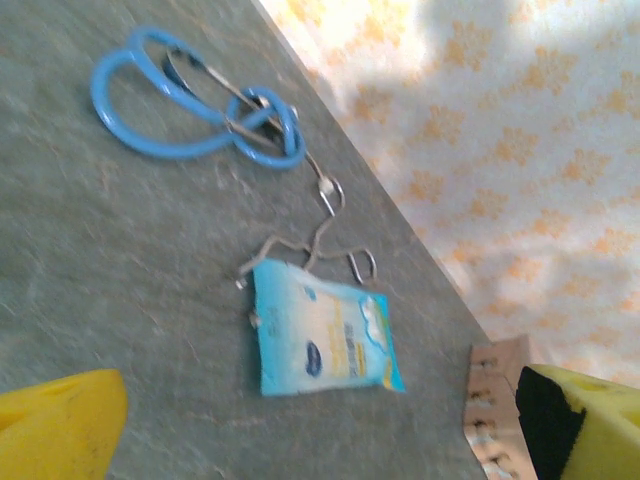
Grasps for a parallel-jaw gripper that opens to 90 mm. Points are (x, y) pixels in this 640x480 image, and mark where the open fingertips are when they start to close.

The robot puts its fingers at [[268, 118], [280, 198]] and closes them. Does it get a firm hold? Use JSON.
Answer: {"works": false, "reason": "off_balance"}

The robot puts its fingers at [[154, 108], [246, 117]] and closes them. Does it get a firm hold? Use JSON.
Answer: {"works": false, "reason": "too_narrow"}

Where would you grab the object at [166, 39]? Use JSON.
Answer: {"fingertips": [[231, 81], [242, 165]]}

